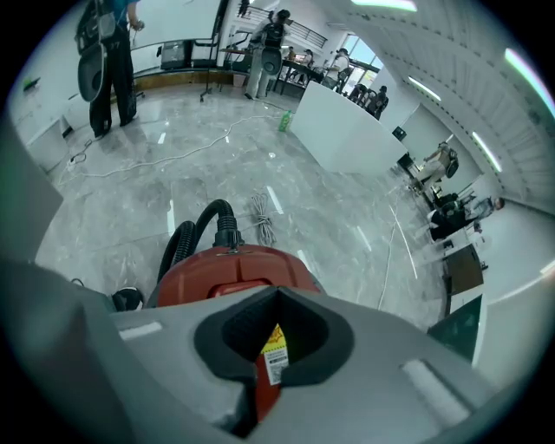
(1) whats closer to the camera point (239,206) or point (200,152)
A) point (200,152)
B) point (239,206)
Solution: B)
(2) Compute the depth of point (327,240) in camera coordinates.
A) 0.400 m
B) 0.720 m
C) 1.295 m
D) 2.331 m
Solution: B)
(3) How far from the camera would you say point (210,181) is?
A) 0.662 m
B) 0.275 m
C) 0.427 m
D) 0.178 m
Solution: A)
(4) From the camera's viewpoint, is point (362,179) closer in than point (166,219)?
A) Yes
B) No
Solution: B)
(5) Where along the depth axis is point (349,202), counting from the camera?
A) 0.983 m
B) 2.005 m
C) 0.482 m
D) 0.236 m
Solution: A)
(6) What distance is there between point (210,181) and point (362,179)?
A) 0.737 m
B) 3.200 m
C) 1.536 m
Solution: C)
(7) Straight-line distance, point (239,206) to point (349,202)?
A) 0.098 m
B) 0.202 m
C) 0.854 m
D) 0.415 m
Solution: C)
